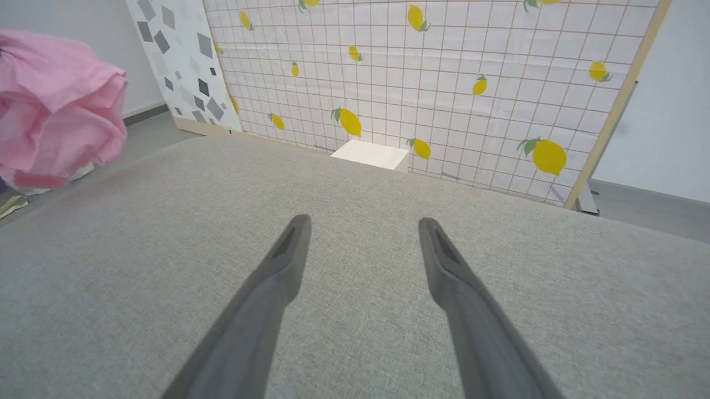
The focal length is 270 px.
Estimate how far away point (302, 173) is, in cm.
33.9
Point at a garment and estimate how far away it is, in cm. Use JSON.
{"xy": [55, 111], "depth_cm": 24.0}
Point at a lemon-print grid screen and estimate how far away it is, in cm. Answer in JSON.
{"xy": [444, 83], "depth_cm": 65.6}
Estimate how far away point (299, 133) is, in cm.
98.8
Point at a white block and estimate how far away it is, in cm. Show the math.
Position in the image: (369, 154)
Edge pixels: (339, 148), (409, 161)
Apparent size = sqrt((409 - 339)**2 + (161 - 148)**2) = 71 px
Actual size ~ 21.6 cm
Distance from the camera = focal length * actual size / apparent size = 270 * 21.6 / 71 = 82.1 cm
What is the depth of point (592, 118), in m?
0.55
